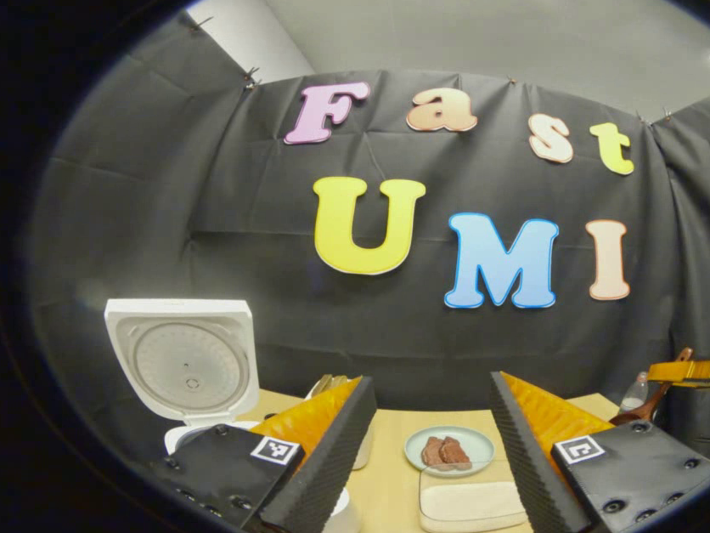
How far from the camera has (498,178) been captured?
0.689 metres

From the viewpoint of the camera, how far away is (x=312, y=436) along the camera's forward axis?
3.52 inches

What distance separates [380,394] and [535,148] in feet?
3.454

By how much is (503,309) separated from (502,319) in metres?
0.033

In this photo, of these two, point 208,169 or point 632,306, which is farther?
point 208,169

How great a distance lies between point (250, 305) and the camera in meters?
0.886

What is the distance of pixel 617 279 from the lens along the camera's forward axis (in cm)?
59.1

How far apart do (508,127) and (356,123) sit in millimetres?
511

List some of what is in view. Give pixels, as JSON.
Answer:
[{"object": "spoon", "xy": [651, 404]}, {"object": "white rice cooker", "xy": [177, 364]}, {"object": "shallow white container", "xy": [471, 504]}]

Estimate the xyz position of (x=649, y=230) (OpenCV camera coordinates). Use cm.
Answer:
(102.8, -14.7, 52.9)

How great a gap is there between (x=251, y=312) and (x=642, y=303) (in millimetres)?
1395

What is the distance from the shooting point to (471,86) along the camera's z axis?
2.308 ft

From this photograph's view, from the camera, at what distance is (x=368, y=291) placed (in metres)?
0.785

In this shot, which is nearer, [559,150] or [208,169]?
[559,150]

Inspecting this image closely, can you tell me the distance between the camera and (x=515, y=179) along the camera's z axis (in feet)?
2.215

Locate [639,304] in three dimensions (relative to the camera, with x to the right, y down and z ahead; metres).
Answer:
(0.975, 0.172, 0.552)

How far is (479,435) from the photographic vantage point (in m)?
0.510
